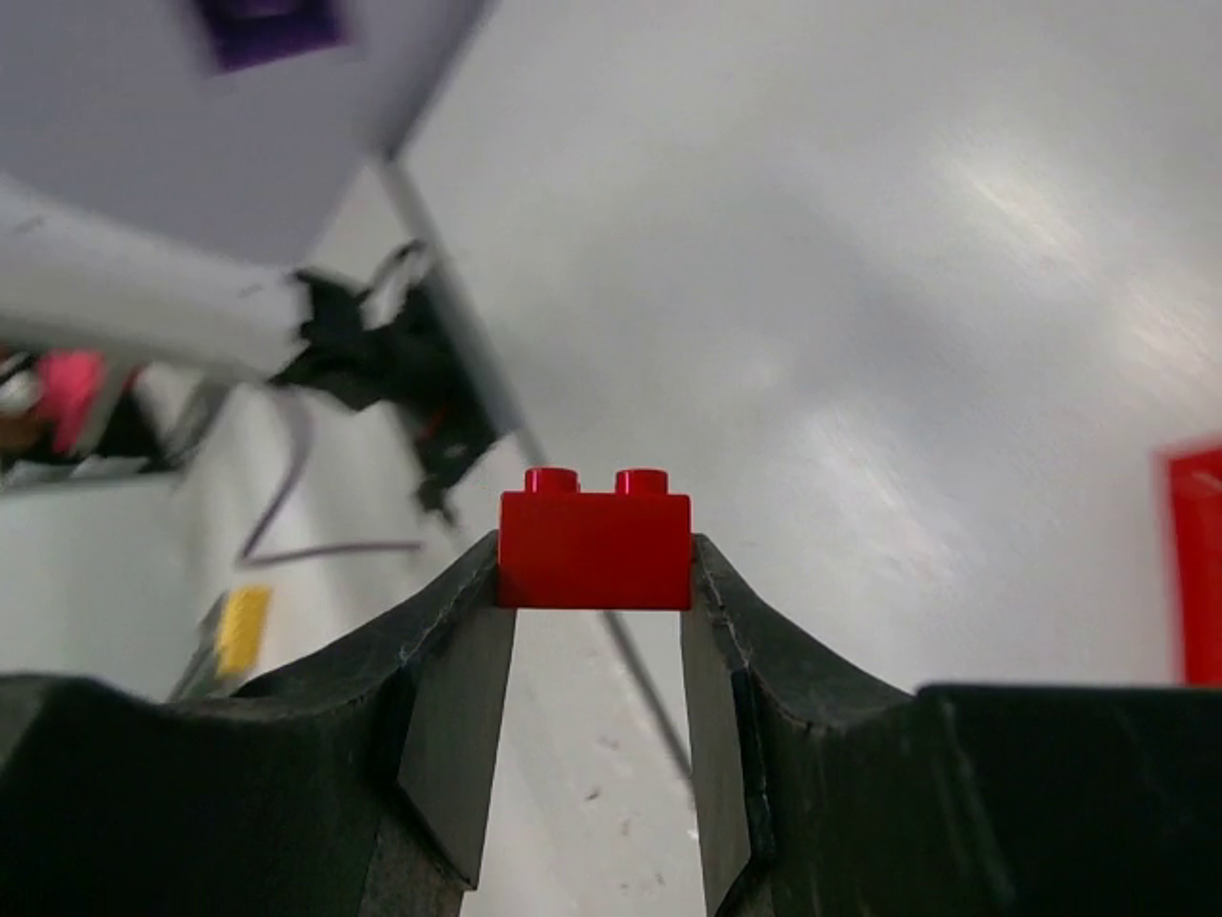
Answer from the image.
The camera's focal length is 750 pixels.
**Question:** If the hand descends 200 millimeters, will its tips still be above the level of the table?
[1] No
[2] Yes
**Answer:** 2

